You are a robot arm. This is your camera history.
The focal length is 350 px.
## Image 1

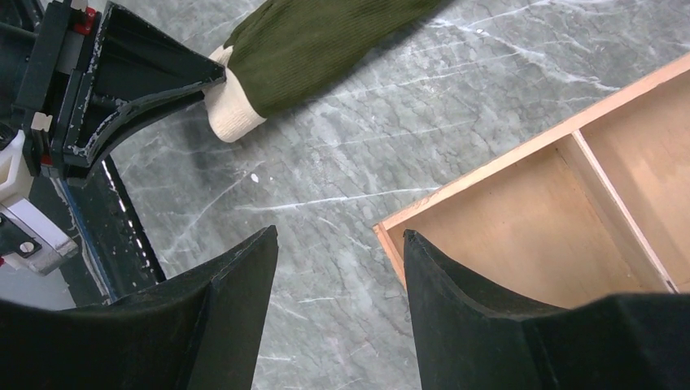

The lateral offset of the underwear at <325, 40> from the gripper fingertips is 0.5 inches to the left.
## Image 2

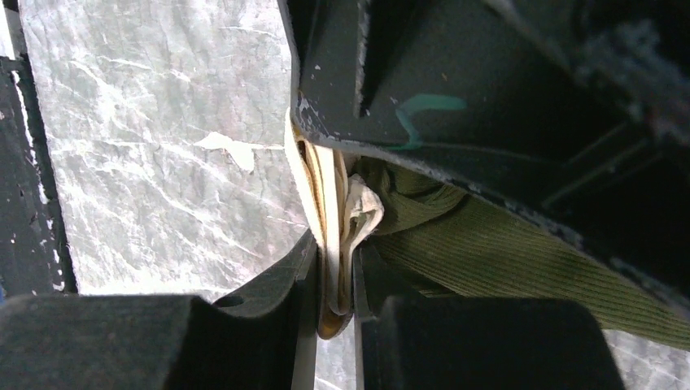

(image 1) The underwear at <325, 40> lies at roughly 9.3 inches from the camera.
